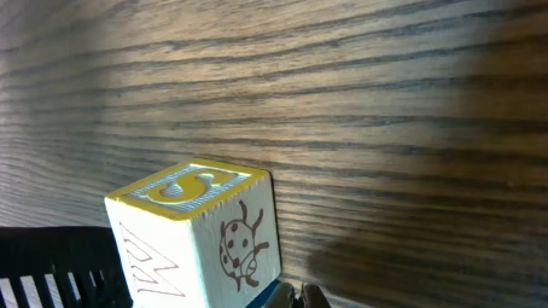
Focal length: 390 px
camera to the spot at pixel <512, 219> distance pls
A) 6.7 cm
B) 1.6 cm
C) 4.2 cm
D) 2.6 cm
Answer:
A)
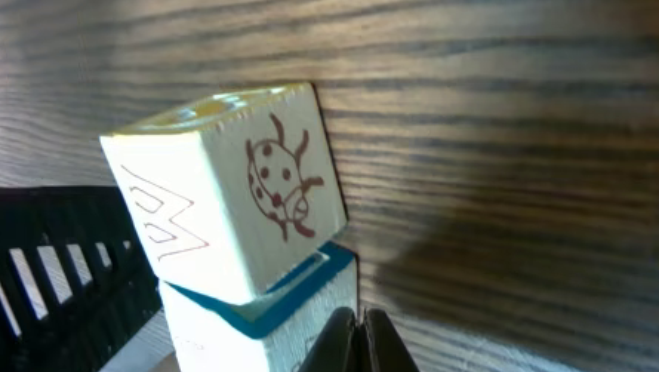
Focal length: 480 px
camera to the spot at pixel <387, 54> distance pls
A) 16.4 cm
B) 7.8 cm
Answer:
B)
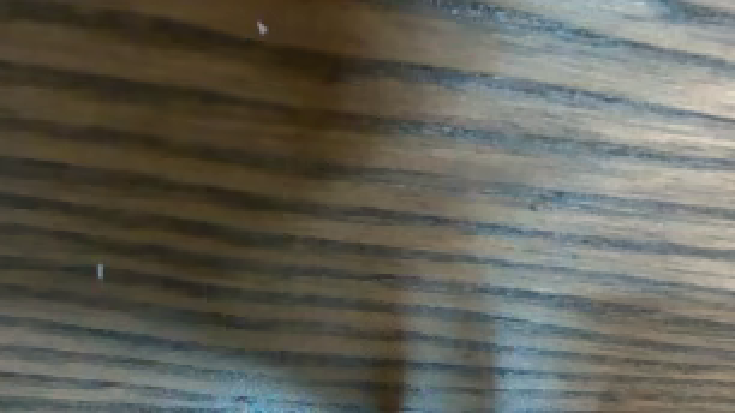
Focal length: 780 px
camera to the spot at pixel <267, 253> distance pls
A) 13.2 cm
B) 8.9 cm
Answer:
B)
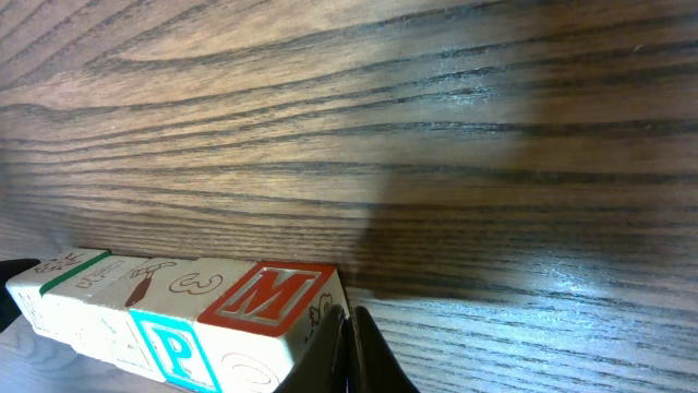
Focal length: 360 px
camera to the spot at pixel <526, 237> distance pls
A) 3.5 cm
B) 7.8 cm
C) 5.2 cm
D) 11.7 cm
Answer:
B)
